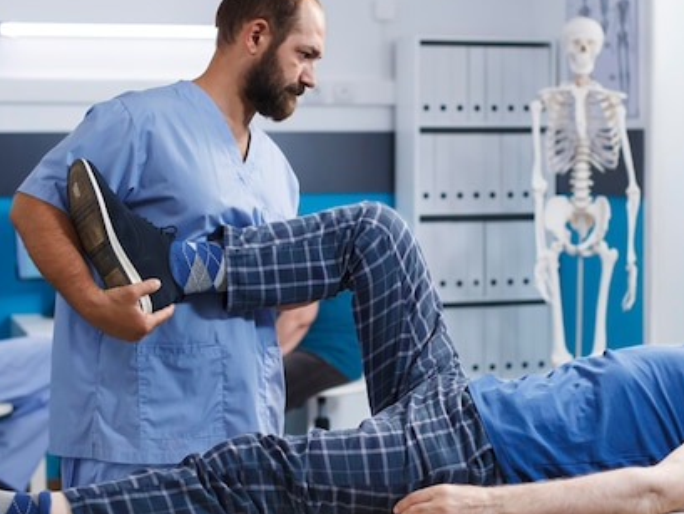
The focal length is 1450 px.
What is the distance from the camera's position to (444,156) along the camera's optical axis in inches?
198

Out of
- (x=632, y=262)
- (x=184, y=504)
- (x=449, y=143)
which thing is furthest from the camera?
(x=449, y=143)

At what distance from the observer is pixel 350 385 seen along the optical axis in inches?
169

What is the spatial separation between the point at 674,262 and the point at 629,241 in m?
0.64

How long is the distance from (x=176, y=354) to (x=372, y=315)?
0.33m

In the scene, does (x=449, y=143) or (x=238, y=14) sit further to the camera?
(x=449, y=143)

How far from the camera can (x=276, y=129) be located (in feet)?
16.8

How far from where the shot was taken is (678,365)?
235 cm

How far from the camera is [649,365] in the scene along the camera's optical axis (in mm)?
2359

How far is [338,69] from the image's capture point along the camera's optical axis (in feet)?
17.1

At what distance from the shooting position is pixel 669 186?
3.58m

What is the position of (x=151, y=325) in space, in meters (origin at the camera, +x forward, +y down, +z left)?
(2.31, 0.11, 0.30)

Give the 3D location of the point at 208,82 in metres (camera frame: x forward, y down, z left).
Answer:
(2.53, -0.30, 0.23)

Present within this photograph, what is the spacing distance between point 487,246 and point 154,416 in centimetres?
282

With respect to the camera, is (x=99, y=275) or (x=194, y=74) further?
(x=194, y=74)

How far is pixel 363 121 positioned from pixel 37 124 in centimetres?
116

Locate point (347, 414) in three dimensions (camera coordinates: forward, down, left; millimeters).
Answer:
(4409, 478, -15)

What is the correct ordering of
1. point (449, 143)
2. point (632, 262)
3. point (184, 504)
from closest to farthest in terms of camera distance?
point (184, 504)
point (632, 262)
point (449, 143)

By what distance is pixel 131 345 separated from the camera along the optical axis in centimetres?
241

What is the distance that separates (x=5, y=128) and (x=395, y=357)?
285 cm

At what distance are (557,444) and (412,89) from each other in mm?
2847

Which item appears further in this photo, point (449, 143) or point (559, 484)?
point (449, 143)

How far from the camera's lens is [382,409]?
2446mm
